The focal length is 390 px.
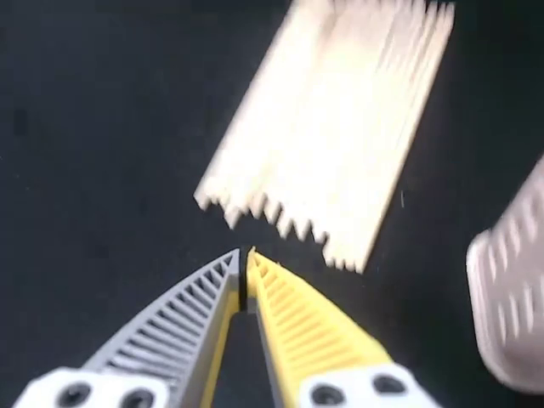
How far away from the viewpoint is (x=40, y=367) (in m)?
0.234

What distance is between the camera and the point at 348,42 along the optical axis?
0.939ft

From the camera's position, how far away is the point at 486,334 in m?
0.182

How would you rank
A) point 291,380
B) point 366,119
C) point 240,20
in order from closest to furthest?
1. point 291,380
2. point 366,119
3. point 240,20

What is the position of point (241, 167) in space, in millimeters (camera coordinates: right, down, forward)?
(-14, -21, 258)

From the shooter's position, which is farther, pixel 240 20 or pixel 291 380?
pixel 240 20

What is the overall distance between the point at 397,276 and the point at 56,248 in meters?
0.223

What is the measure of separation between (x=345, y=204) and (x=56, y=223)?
0.666 ft

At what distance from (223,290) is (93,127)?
24.9 centimetres

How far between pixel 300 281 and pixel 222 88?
0.704 ft

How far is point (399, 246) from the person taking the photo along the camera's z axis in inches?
8.46

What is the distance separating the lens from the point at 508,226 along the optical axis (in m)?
0.158

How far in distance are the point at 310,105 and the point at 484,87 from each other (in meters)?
0.110

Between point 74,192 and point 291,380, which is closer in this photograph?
point 291,380

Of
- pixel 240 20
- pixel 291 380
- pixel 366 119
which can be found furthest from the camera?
pixel 240 20

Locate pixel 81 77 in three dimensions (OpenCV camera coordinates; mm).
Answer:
(-158, -106, 338)

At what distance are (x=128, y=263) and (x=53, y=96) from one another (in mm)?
184

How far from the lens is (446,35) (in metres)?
0.269

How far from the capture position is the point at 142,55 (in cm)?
33.2

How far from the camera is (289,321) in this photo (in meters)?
0.099

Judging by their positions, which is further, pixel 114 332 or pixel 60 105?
pixel 60 105

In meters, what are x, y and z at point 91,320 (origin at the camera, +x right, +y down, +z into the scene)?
(-0.106, 0.075, 0.239)

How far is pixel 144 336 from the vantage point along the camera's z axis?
0.296 ft
